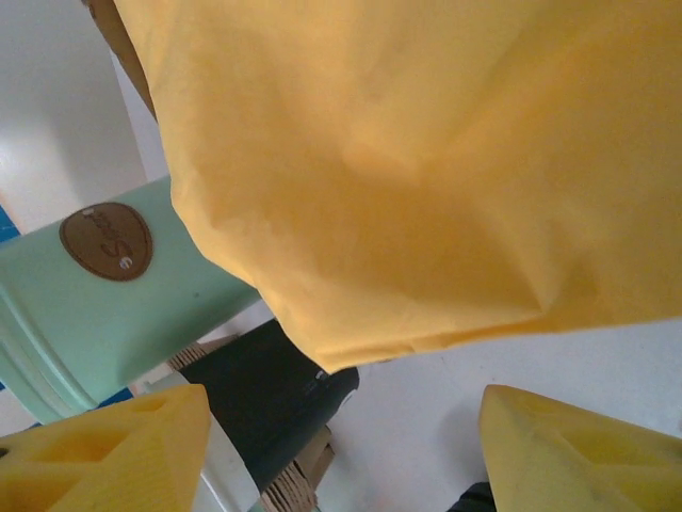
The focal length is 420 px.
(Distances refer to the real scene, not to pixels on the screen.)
How far do you reckon the spot at 133,97 is from the spot at 635,310? Roughly is fine. Don't use digits.
three hundred eighty-five millimetres
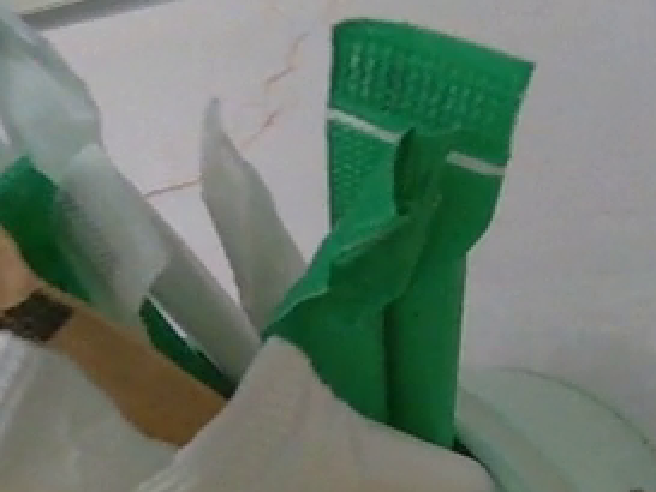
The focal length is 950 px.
How far do you reckon the spot at 556,188 is from the spot at 356,63? Roughly is fine. Don't use digits.
two hundred fourteen millimetres
